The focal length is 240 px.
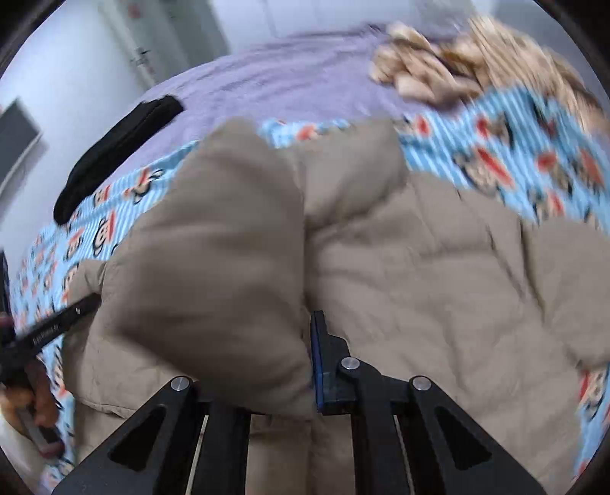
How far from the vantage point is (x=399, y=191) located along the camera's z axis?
20.8cm

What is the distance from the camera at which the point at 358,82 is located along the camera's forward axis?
0.415 metres

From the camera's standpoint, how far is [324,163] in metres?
0.220

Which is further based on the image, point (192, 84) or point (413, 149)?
point (192, 84)

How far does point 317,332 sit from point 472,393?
13.7 cm

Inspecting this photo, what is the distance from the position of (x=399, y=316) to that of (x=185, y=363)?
6.02 inches

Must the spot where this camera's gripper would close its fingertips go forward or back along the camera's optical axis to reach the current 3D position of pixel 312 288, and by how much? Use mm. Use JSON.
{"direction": "forward", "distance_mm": 50}

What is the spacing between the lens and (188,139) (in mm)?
399

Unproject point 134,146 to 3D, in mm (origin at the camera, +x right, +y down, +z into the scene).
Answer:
(-431, -295, 442)

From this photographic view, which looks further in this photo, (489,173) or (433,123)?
(433,123)

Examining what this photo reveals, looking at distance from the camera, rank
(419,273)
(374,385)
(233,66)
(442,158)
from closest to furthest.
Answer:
(374,385), (419,273), (442,158), (233,66)

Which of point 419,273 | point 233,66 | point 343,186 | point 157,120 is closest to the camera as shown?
point 419,273

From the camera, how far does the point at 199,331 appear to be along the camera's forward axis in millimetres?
63

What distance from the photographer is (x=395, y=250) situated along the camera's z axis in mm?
191

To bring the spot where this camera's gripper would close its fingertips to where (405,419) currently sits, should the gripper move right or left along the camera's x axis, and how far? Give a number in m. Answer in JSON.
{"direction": "right", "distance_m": 0.035}

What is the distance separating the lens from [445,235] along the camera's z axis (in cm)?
18.2

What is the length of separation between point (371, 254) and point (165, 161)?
371mm

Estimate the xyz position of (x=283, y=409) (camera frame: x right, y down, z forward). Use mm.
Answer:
(-6, 57, 75)

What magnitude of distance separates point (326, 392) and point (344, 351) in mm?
24

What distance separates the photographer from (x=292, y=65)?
1.736 ft

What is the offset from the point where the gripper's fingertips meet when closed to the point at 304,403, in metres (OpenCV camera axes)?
(0.001, 0.020, -0.050)

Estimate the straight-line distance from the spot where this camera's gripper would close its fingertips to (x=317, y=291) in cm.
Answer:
5.1

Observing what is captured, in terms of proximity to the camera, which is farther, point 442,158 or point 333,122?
point 333,122

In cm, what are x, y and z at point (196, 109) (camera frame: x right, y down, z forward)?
(-27.0, -39.6, 47.6)

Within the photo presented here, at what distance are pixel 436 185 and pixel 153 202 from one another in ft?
1.287

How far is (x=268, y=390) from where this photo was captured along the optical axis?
7.2 centimetres

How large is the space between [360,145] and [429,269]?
13.9 cm
